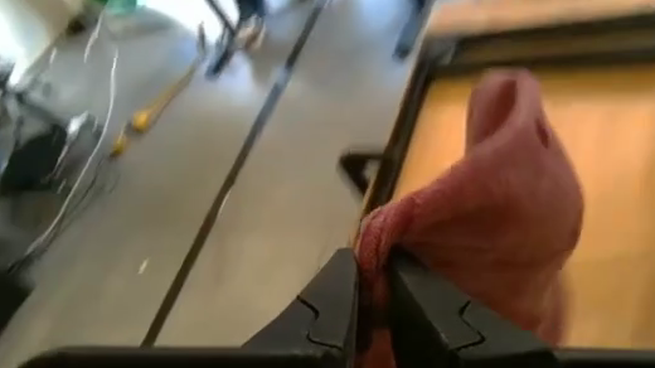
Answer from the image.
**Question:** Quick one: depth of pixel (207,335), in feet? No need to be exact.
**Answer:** 5

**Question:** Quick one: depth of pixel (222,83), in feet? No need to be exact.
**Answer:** 9

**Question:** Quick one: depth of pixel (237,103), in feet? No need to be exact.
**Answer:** 8

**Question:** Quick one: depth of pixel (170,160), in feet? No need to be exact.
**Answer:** 8

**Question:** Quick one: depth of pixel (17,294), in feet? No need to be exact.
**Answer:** 7

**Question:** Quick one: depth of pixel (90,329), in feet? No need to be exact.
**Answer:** 6

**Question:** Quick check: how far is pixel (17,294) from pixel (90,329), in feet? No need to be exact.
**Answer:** 2

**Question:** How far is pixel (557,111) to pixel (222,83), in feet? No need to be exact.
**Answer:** 8

